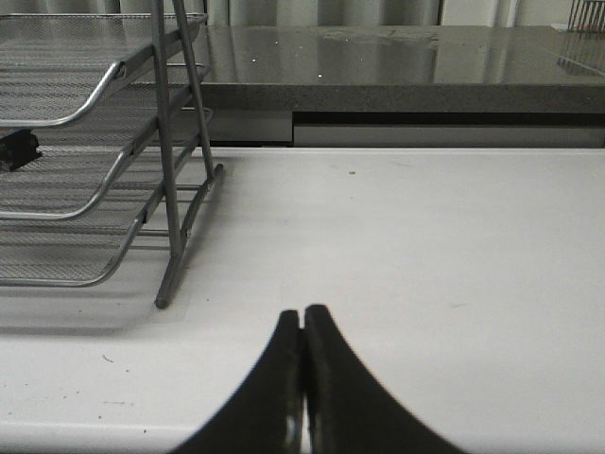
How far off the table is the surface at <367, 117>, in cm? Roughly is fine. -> 4
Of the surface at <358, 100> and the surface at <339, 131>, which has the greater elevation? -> surface at <358, 100>
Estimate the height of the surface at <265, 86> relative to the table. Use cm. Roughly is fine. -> 9
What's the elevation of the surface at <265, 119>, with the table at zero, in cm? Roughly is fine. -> 4
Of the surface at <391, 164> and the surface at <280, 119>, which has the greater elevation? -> surface at <280, 119>
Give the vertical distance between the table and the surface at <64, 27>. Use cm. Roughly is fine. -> 17
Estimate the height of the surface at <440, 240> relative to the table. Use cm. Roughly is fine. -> 0
